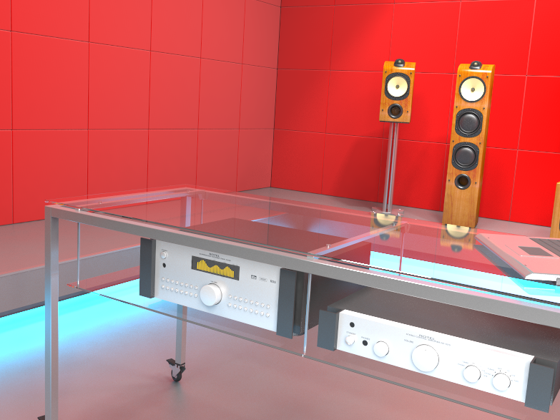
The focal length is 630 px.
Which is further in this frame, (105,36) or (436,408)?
(105,36)

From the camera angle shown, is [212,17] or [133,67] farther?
[212,17]

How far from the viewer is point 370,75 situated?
4867mm

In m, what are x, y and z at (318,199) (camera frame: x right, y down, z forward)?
(0.30, -0.08, 4.94)

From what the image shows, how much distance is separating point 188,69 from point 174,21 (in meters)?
0.34

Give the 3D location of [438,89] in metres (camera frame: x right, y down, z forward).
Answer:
(1.15, -0.88, 4.59)

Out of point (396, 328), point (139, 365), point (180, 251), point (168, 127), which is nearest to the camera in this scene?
point (396, 328)

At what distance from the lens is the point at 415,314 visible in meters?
1.26

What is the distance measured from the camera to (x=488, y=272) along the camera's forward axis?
45.2 inches

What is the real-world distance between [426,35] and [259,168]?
1.69 m

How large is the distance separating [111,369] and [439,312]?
4.57 feet

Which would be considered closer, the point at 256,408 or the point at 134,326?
the point at 256,408

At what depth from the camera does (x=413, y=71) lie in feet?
13.6

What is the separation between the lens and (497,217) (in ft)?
14.7

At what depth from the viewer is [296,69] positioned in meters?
5.21

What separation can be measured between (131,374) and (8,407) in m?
0.42

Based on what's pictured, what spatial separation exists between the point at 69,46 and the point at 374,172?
245cm

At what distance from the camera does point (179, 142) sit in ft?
14.5

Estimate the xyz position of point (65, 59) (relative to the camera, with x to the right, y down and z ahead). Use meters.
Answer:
(-1.19, -0.84, 3.52)

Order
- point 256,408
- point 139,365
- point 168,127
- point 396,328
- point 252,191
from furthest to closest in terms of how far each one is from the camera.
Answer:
point 252,191
point 168,127
point 139,365
point 256,408
point 396,328

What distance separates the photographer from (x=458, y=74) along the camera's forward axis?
155 inches

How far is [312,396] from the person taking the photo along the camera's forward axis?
215cm

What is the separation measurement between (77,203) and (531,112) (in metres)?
3.52
